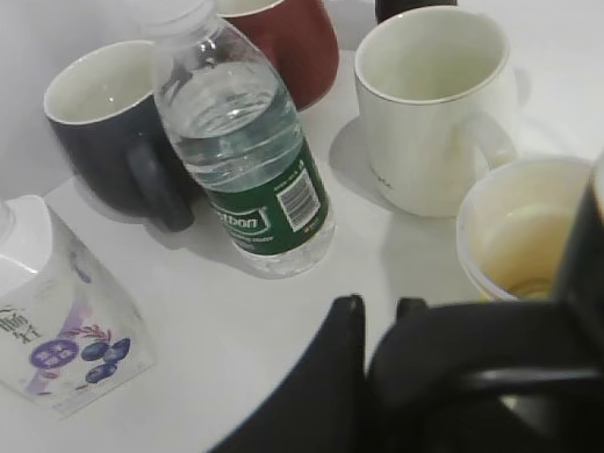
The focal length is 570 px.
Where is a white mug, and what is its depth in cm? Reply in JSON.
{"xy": [429, 113], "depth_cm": 27.1}
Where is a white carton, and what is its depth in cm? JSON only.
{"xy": [47, 310], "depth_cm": 24.5}
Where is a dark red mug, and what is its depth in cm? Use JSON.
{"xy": [278, 20], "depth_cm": 36.3}
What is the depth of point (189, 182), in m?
0.34
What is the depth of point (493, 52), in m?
0.29
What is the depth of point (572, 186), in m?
0.25
